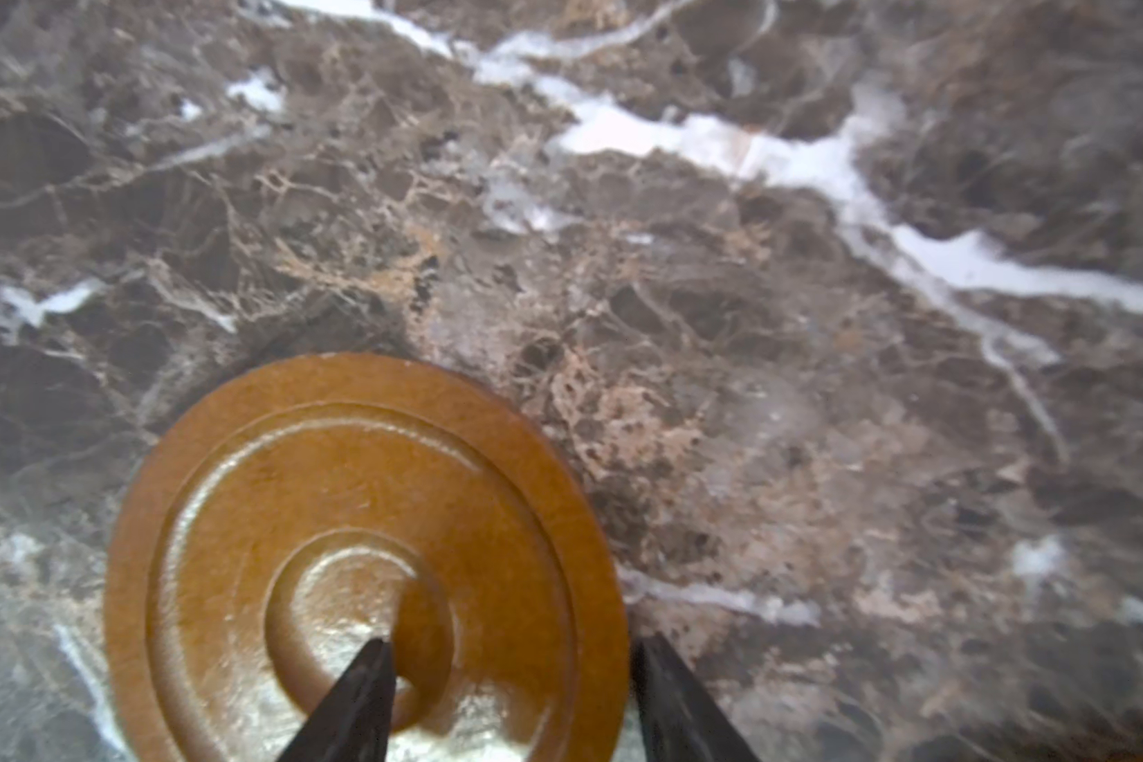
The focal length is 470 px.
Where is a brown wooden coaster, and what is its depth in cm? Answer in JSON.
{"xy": [352, 503], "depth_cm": 9.4}
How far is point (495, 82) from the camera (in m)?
0.10
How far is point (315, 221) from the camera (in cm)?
10.1
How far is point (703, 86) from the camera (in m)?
0.09
